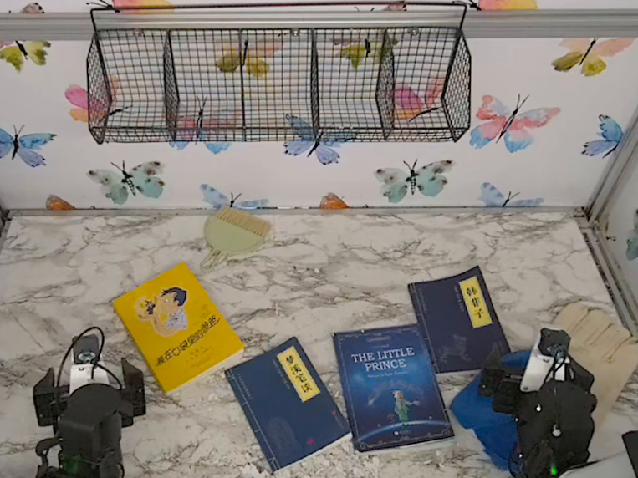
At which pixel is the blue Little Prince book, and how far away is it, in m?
(393, 398), 0.968 m
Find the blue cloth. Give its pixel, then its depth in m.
(473, 409), 0.944 m
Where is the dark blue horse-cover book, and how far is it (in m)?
(456, 314), 1.069 m
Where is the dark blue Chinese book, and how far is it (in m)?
(293, 419), 0.943 m
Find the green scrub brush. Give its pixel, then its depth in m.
(230, 232), 1.203 m
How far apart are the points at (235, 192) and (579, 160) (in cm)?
65.0
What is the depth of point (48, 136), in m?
1.14
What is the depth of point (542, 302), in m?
1.10
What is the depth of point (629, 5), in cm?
94.8
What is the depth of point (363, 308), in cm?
109.5
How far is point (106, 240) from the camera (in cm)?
119.8
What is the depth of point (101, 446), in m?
0.70
